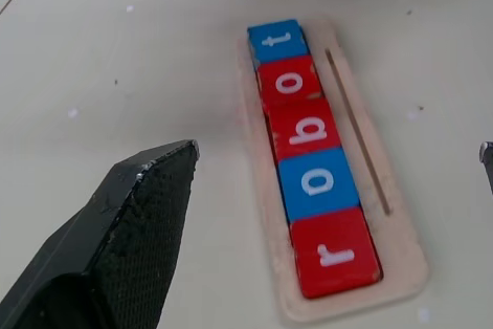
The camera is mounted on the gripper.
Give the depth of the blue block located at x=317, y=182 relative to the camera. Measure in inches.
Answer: Roughly 6.9 inches.
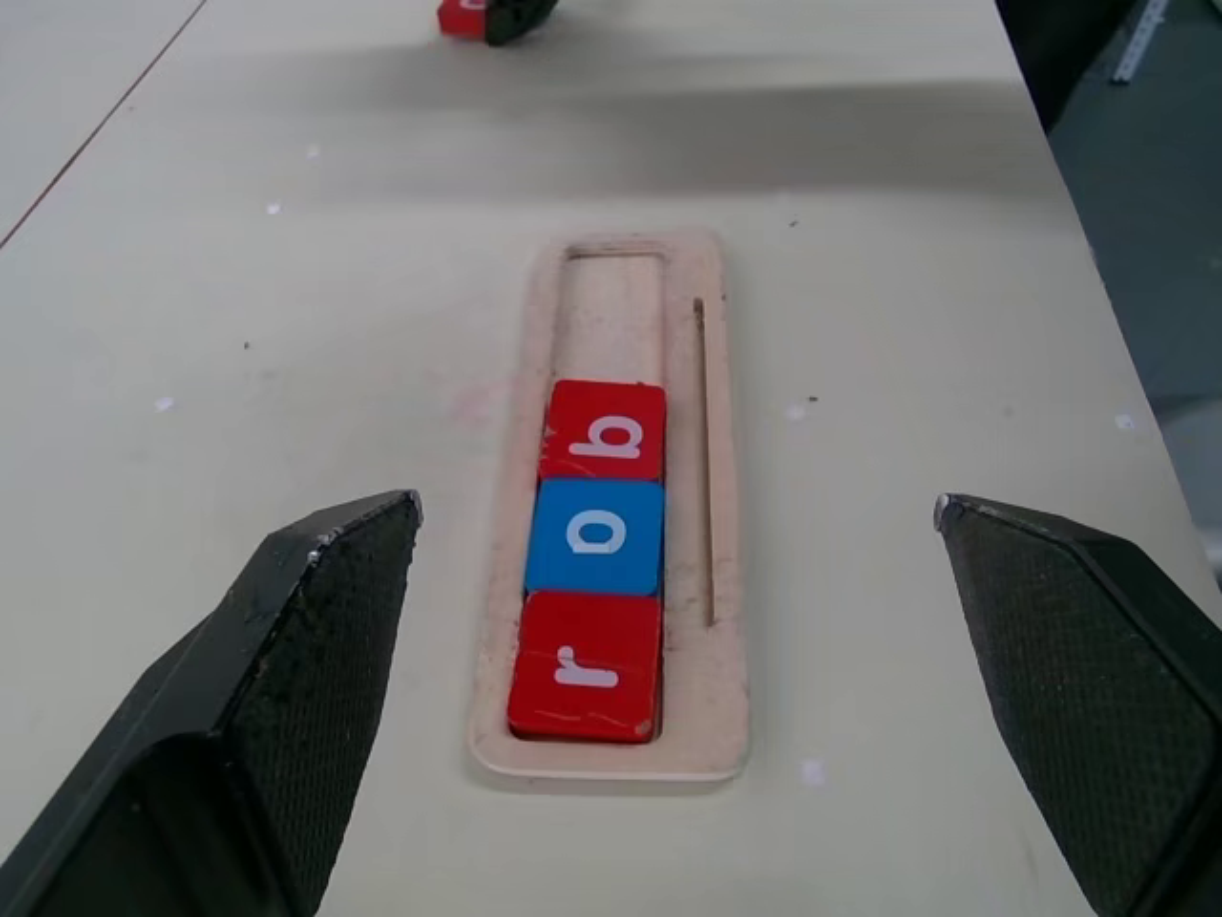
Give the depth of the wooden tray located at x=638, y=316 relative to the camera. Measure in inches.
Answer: Roughly 8.7 inches.
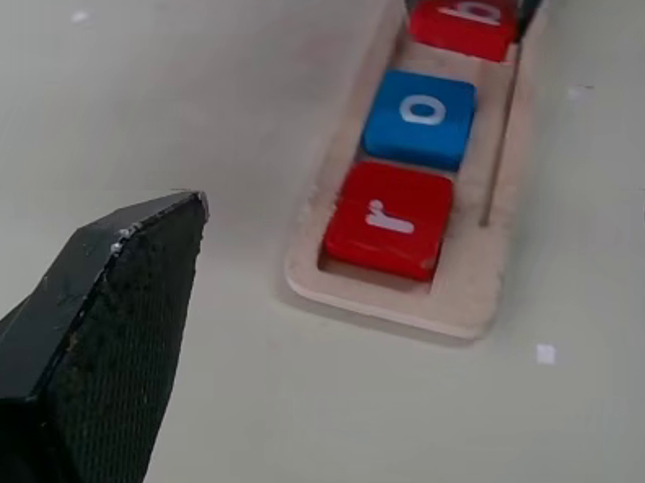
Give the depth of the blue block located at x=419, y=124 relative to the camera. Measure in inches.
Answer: Roughly 7.6 inches.
